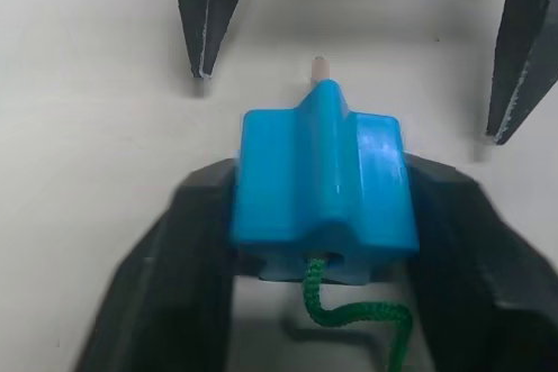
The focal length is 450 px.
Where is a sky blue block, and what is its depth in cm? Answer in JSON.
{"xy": [322, 190], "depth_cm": 7.3}
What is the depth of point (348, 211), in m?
0.072
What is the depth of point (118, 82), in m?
0.121
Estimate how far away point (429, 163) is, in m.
0.088
